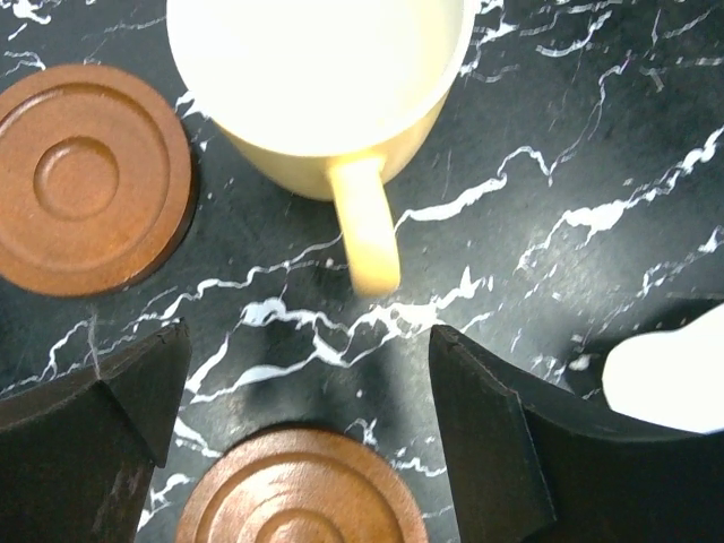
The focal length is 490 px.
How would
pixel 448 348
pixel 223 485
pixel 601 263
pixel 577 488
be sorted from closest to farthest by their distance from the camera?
1. pixel 577 488
2. pixel 448 348
3. pixel 223 485
4. pixel 601 263

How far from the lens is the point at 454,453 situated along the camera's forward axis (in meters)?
0.120

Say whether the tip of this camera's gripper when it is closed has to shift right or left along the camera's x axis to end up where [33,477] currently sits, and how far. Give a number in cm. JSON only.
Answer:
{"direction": "left", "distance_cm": 3.0}

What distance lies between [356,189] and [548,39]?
0.567 feet

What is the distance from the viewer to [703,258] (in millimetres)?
237

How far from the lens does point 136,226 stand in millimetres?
215

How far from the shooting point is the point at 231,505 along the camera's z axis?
0.207 metres

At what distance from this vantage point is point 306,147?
123 mm

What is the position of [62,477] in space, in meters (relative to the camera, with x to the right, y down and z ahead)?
(-0.048, 0.033, 0.075)

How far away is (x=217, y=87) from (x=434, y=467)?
18.0 cm

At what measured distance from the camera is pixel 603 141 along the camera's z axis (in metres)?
0.240

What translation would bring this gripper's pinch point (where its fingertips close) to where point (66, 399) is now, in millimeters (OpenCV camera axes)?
(-35, 4, -65)

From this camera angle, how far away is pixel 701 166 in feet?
0.791

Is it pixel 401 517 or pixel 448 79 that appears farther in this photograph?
pixel 401 517

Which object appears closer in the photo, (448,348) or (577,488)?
(577,488)

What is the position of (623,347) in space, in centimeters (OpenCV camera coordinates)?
(10.5, 3.1, 20.4)

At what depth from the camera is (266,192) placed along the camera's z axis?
0.231m

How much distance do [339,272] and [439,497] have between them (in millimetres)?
111

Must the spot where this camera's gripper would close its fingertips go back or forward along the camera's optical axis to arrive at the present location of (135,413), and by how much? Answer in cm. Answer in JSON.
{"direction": "back", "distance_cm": 4.4}

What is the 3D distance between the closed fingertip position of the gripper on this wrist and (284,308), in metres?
0.080

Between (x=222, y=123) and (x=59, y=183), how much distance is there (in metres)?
0.141

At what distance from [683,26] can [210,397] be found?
28.8 centimetres

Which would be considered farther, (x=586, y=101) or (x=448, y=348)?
(x=586, y=101)

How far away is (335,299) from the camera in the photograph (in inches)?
8.94

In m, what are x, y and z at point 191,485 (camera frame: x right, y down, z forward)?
(-0.077, 0.097, 0.216)

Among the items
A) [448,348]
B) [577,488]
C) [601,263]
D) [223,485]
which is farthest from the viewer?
[601,263]

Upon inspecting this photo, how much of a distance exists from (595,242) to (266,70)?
16.9 cm
